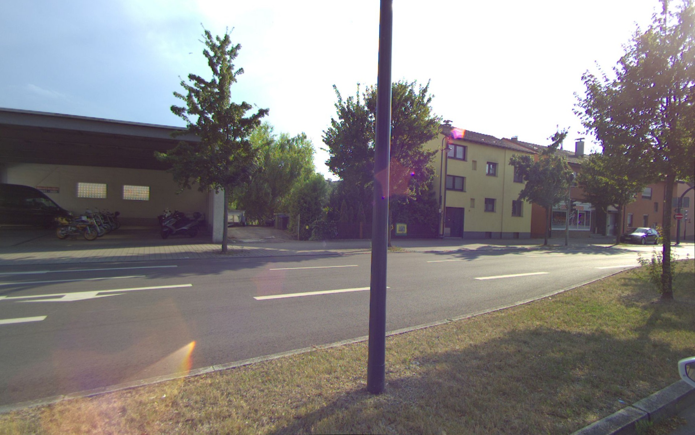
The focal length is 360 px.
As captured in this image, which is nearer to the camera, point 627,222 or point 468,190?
point 468,190

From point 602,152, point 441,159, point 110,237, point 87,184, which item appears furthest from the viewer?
point 87,184

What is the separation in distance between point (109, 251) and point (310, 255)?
712 cm

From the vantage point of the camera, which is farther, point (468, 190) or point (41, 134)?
point (468, 190)

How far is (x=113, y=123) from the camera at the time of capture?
15217mm

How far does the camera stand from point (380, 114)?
8.67 feet

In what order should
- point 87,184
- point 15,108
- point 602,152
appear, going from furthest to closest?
point 87,184, point 15,108, point 602,152

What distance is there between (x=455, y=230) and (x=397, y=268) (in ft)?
55.6

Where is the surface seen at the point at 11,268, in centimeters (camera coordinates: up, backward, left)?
(-118, -910, 864)

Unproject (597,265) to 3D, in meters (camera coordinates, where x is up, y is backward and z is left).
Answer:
(-1.50, -12.39, -8.58)

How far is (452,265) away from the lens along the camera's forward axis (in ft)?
37.4

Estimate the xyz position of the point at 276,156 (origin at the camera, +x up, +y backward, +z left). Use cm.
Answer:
(494, -2887, 596)

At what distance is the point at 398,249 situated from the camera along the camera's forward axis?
668 inches

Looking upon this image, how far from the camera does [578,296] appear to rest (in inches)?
258

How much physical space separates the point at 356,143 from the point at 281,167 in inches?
471

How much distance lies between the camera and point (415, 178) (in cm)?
1881

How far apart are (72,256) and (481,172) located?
1002 inches

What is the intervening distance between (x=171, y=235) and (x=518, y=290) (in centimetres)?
1684

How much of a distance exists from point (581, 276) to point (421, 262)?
4528 millimetres

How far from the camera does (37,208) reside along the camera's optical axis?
22651mm

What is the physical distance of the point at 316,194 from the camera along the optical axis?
2596 centimetres

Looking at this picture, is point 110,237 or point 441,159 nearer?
point 110,237

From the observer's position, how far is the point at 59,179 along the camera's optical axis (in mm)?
29809
